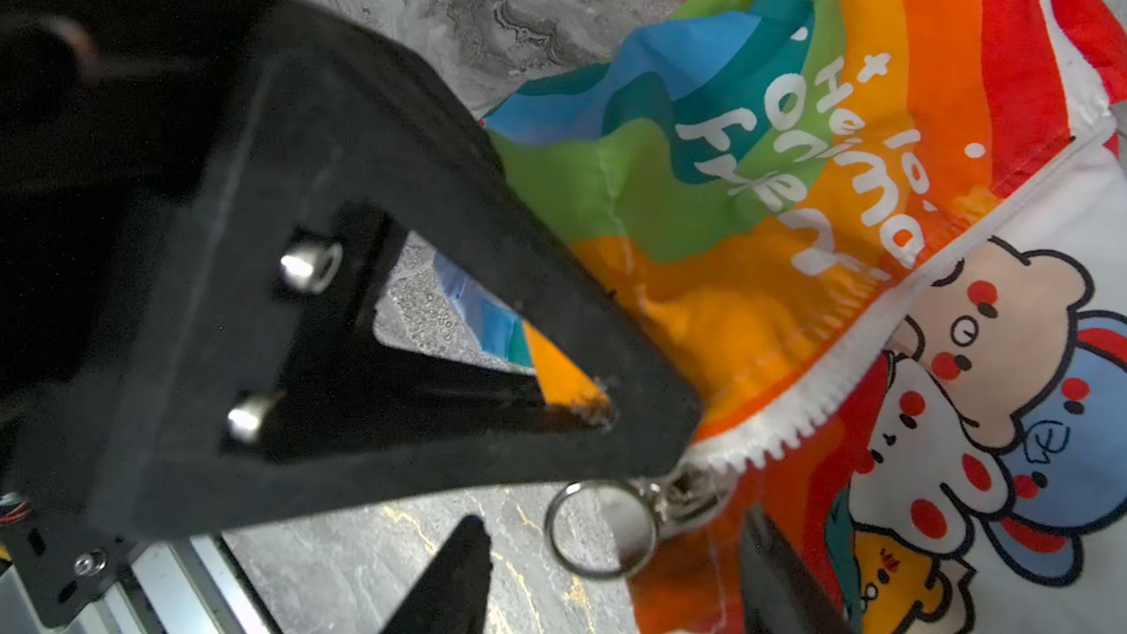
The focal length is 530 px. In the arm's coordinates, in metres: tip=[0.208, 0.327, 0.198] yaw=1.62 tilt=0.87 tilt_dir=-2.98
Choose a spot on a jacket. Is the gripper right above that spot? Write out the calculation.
Jacket: pixel (783, 112)
Going straight down, the gripper lands at: (654, 503)
Gap right in the picture: about 0.065 m
Gap up in the picture: about 0.145 m
Picture right, in the arm's axes = (cos(yaw), sin(yaw)) = (cos(1.62), sin(1.62)) = (-0.049, 0.999)
Picture up, in the arm's axes = (-sin(yaw), cos(yaw)) = (-0.999, -0.049)
Move = gap right * picture right + gap up * picture up = 0.065 * (-0.049, 0.999) + 0.145 * (-0.999, -0.049) = (-0.148, 0.058) m
New position = tip + move = (0.208, 0.327) + (-0.148, 0.058) = (0.060, 0.385) m
Length of the move = sqrt((-0.148)^2 + 0.058^2) = 0.159 m
Lined up (within 0.02 m)? 0.159 >= 0.02, so no
